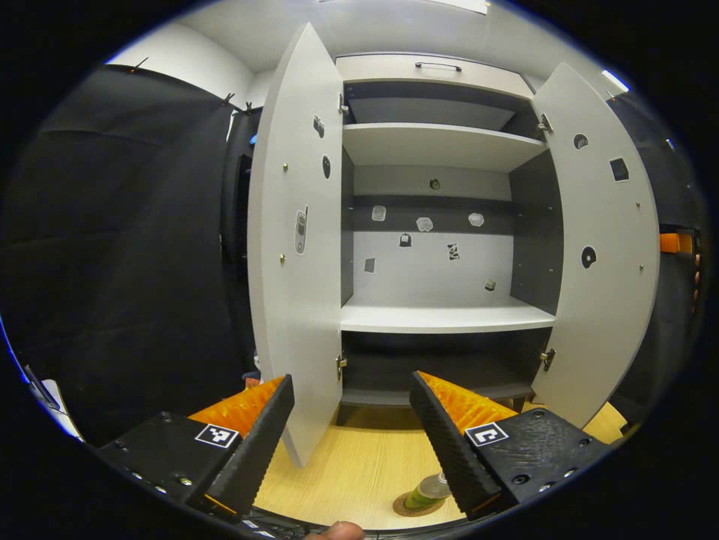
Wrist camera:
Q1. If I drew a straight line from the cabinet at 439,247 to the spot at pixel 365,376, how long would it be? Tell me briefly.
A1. Close to 44.9 cm.

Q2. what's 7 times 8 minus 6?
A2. it's 50, since 7 times 8 is 56 and taking away 6 leaves 50.

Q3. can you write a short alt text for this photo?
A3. a fisheye view of a gripper in front of an open, mostly empty cabinet with stickers inside and on its doors.

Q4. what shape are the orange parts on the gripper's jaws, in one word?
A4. triangular

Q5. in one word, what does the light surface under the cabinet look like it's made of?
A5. wood

